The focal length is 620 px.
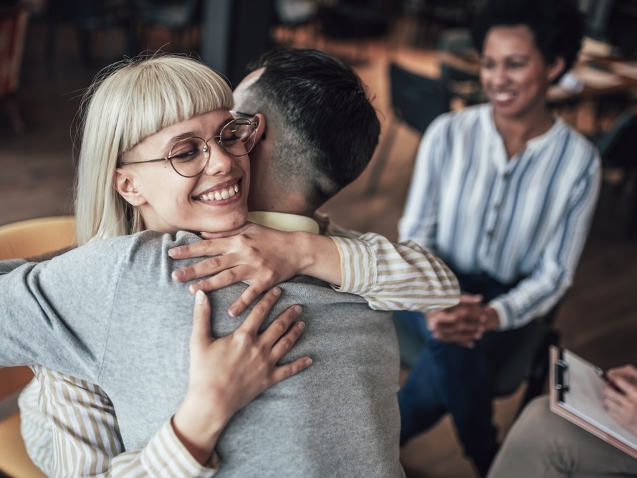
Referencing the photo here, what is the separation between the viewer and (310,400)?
0.97 metres

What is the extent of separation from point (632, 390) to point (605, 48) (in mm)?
4792

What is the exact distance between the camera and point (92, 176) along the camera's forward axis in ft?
3.63

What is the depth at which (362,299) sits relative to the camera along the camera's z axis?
113 cm

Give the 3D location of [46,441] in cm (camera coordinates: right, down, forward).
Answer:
(-55, 41, 125)

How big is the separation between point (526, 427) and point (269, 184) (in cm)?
90

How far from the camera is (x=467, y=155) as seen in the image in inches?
83.8

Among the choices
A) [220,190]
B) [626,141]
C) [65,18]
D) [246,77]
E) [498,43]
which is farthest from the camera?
[65,18]

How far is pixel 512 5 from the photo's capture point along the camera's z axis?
200 cm

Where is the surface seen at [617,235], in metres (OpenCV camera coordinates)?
(1.99, -0.02, 4.14)

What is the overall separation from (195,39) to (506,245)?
582 centimetres

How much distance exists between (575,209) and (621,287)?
181 centimetres

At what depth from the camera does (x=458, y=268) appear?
87.1 inches

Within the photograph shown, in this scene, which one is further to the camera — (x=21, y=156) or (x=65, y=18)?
(x=65, y=18)

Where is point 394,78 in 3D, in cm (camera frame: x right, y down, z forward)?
(47, -100, 387)

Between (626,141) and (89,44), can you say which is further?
(89,44)

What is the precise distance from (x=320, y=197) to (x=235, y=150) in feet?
0.75

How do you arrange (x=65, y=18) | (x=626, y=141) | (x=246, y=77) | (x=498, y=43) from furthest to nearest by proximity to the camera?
(x=65, y=18), (x=626, y=141), (x=498, y=43), (x=246, y=77)

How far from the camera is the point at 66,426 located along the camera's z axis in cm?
106

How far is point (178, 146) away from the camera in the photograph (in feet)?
3.39

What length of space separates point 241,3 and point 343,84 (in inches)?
117

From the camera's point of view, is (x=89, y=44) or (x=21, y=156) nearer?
(x=21, y=156)

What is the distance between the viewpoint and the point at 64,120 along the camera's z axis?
4.75 meters
